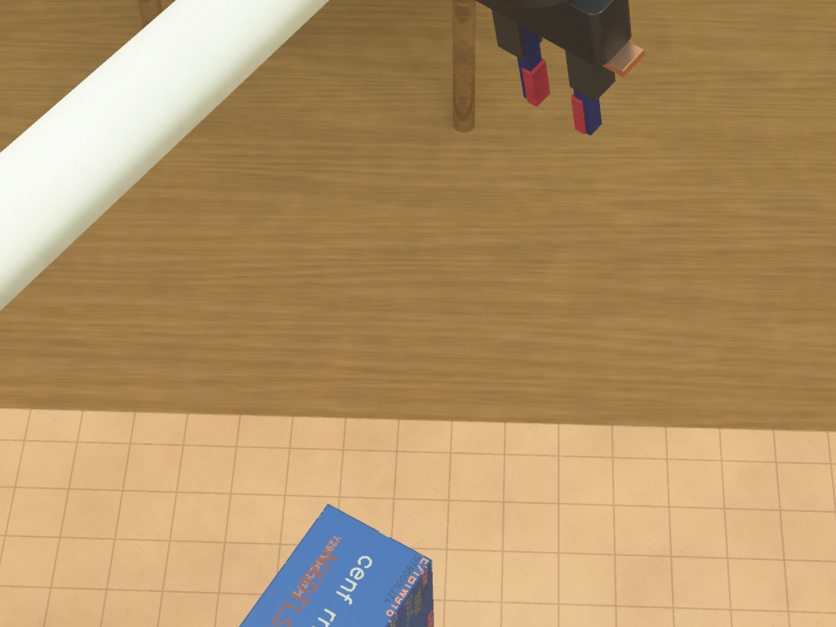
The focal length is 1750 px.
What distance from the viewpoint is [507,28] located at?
103.4 centimetres

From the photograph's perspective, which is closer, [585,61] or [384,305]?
[585,61]

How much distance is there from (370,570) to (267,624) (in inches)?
1.99

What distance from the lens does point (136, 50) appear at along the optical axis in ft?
2.236

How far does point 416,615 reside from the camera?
0.788 m

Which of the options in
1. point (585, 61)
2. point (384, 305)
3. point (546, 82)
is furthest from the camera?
point (384, 305)

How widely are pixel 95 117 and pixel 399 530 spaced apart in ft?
1.379

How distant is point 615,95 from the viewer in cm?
224.9

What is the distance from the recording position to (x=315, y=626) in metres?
0.751

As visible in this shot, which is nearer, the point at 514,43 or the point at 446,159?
the point at 514,43

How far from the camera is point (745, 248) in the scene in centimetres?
210.6

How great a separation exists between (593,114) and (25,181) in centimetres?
49.5

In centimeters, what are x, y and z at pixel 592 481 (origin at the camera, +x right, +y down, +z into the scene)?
(10.2, 9.8, 102.7)

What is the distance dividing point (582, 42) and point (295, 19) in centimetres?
28.4

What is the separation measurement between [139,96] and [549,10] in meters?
0.362

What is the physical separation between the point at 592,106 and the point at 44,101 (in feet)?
4.451

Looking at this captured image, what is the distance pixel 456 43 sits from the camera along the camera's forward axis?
2091 mm

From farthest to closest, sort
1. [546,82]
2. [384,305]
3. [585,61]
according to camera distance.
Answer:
[384,305], [546,82], [585,61]

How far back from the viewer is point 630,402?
1984mm

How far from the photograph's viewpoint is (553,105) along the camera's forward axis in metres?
2.242

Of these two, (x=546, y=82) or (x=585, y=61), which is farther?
(x=546, y=82)

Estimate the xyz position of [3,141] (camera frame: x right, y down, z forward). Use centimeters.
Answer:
(-52.6, -21.8, 222.6)

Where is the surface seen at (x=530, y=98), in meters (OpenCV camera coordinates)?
(0.069, -0.133, 1.084)
